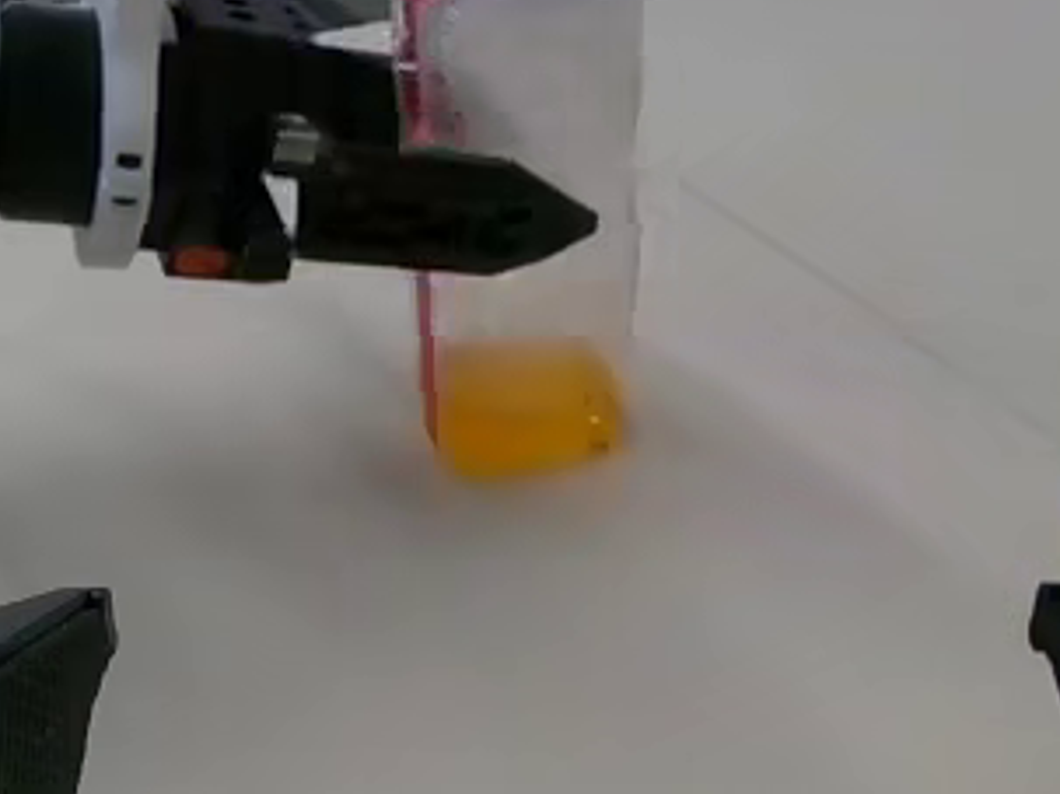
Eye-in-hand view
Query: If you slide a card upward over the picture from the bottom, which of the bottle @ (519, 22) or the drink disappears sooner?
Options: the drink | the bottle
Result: the drink
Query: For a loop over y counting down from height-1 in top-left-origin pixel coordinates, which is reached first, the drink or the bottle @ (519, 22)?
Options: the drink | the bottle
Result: the drink
